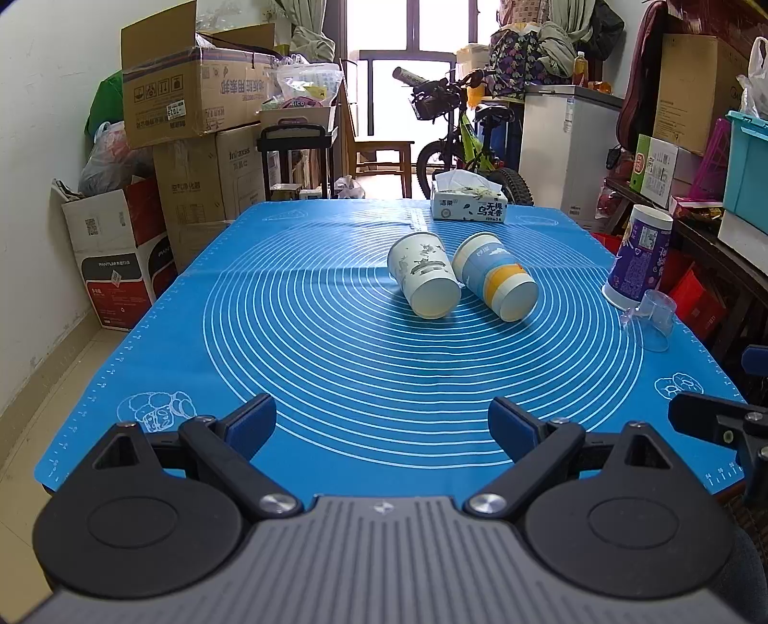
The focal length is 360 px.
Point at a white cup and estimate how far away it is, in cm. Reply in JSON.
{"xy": [423, 281], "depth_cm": 33.4}
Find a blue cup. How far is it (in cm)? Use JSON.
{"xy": [497, 279], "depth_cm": 34.1}
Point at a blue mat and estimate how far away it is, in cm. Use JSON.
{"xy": [298, 346], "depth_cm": 32.4}
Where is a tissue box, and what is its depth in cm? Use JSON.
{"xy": [468, 205], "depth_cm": 60.0}
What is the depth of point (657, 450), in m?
0.07
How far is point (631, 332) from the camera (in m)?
0.34
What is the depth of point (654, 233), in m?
0.32
